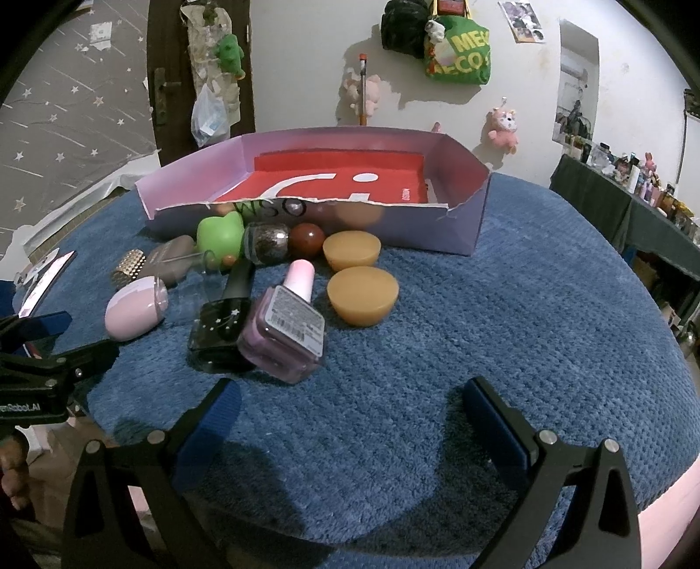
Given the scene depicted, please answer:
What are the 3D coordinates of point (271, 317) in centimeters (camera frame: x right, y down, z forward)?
(-3.0, 0.5, 10.1)

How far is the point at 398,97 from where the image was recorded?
3.561 ft

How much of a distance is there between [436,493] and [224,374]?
0.109 metres

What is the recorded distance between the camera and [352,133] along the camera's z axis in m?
0.326

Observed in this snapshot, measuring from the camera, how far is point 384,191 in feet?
0.941

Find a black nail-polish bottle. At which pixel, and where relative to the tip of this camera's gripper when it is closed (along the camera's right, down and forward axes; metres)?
(221, 326), offset (-0.063, -0.026, -0.012)

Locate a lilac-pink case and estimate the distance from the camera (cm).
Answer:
(134,308), 12.4 cm

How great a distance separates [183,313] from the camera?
0.492ft

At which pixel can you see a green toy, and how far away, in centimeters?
(220, 233), 16.7 centimeters

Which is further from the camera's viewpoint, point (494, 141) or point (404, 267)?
point (494, 141)

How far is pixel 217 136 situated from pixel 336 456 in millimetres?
1284

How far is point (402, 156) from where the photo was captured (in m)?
0.328

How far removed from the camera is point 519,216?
10.35 inches

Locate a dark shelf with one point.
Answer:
(630, 214)

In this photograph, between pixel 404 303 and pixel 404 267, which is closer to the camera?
pixel 404 303

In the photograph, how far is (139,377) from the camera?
0.372 feet

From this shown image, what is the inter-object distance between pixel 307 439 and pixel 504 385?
0.095 metres

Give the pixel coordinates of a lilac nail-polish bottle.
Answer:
(286, 328)

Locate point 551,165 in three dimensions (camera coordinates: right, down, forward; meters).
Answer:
(1.178, -0.809, 1.081)

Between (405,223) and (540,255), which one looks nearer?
(405,223)

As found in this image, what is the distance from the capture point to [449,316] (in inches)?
5.74

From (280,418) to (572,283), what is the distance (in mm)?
236

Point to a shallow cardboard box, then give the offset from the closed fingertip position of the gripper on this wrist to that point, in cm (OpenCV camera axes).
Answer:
(463, 227), offset (7.9, -9.0, 4.4)
